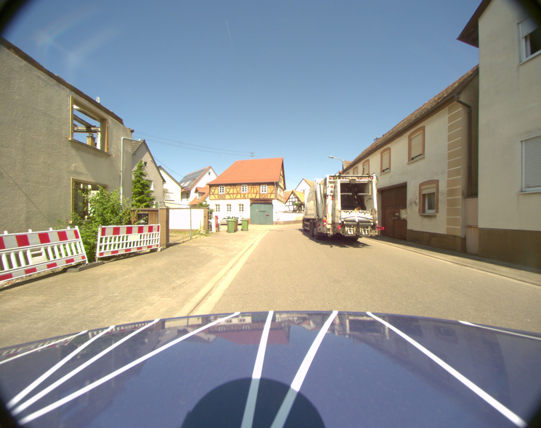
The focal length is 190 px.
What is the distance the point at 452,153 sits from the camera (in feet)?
24.9

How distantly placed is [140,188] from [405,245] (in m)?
19.0

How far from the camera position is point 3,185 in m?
4.37

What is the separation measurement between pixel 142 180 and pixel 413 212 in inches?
768

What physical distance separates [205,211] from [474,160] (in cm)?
1468

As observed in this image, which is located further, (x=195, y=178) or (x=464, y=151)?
(x=195, y=178)

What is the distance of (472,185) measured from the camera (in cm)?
725

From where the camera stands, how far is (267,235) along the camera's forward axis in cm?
1548

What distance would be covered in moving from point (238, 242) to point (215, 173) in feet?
118

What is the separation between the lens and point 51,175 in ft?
17.6

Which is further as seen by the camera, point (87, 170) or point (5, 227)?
point (87, 170)

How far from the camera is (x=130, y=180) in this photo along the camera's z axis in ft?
28.0

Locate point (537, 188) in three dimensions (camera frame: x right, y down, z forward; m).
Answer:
(7.25, -0.75, 5.17)

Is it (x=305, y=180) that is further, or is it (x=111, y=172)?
(x=305, y=180)

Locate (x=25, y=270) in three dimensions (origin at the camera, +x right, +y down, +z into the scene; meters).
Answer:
(-6.16, 1.37, 4.76)

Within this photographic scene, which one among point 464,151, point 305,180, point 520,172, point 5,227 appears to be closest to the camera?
point 5,227

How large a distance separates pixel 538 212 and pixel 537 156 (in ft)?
4.94

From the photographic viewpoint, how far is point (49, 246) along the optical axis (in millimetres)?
4603

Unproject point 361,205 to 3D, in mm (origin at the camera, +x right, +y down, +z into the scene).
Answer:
(4453, -498, 9403)

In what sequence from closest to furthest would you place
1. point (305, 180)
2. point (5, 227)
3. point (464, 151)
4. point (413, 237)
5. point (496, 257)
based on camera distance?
point (5, 227) → point (496, 257) → point (464, 151) → point (413, 237) → point (305, 180)

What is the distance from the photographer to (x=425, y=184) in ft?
29.4

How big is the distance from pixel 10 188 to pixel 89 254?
235 centimetres

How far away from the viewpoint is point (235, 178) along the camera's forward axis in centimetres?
3063
